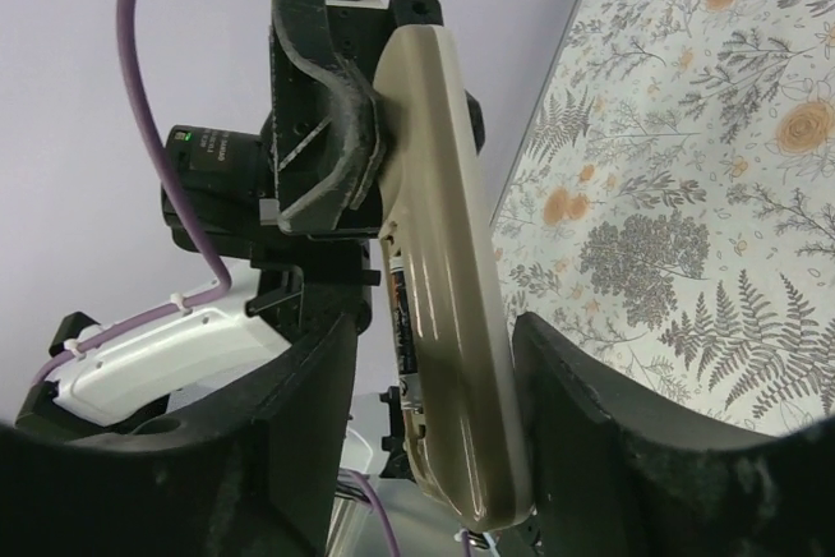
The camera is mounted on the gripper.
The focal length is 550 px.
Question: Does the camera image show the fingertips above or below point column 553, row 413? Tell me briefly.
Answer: The fingertips appear above point column 553, row 413 in the camera image.

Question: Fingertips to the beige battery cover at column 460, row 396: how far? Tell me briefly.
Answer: About 1 inch.

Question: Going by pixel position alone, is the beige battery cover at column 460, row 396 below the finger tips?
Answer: Yes.

